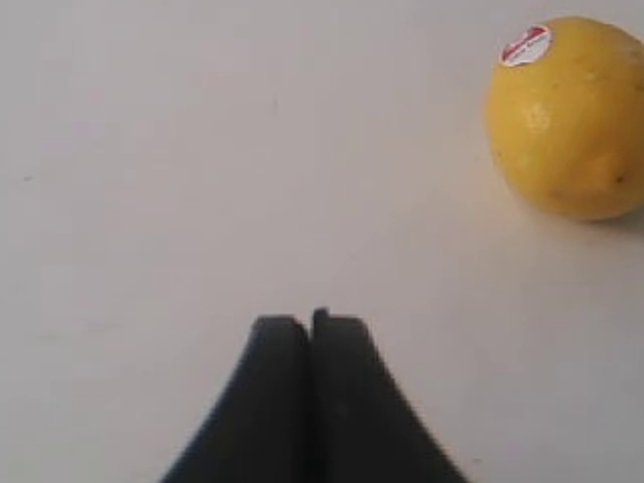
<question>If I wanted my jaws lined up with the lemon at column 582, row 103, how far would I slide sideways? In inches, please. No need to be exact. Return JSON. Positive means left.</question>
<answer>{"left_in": -3}</answer>
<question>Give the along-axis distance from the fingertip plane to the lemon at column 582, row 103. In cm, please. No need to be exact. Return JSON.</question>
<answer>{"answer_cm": 15}</answer>
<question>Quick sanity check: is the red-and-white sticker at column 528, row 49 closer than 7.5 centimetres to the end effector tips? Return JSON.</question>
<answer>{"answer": false}</answer>
